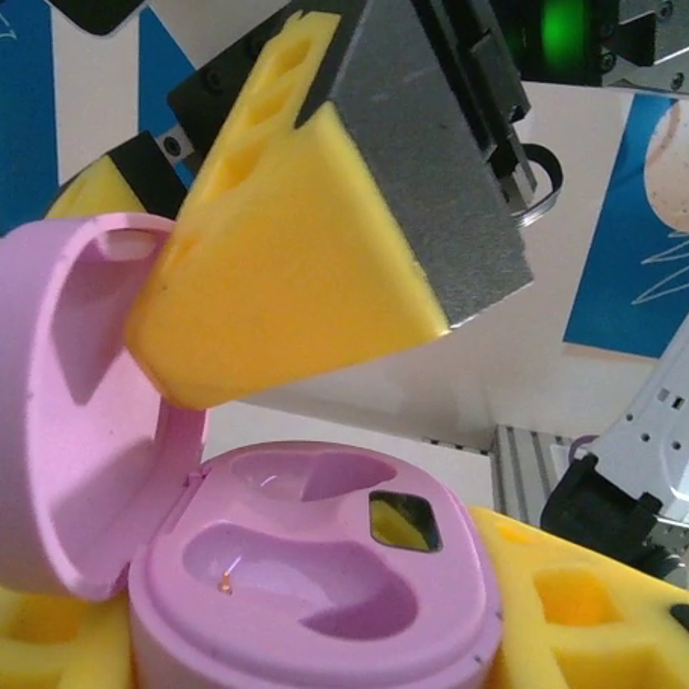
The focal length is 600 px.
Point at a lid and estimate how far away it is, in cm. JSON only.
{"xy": [68, 458], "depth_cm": 7.0}
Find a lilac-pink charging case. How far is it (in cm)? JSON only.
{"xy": [245, 556], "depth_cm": 6.9}
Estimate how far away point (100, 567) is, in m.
0.067
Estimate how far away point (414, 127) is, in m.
0.076
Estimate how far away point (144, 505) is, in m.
0.080
